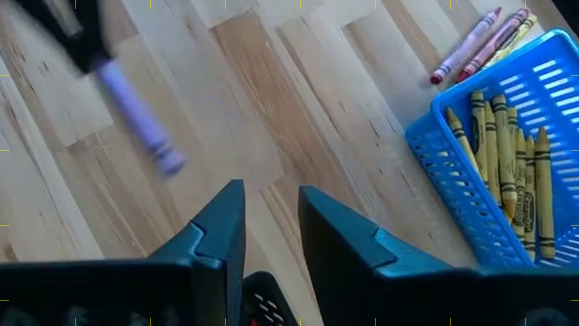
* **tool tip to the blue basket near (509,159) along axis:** 12.8cm
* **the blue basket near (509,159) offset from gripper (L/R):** 17.9cm right
